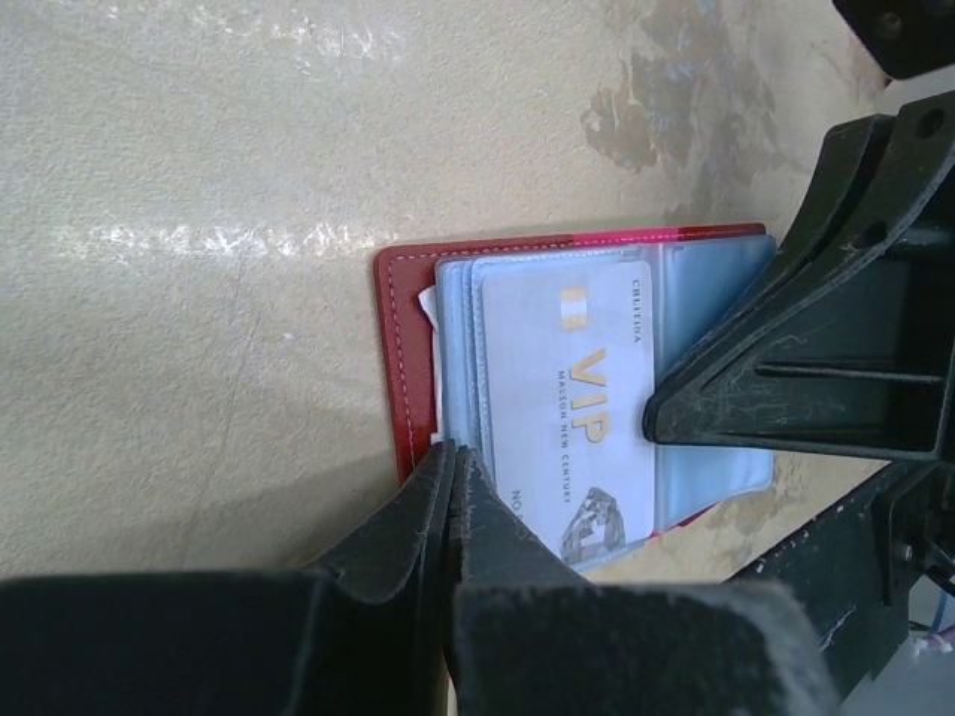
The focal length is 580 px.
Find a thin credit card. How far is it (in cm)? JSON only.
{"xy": [569, 328], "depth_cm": 15.9}
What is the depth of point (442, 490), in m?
0.110
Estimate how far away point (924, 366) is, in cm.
16.2
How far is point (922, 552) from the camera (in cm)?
38.1
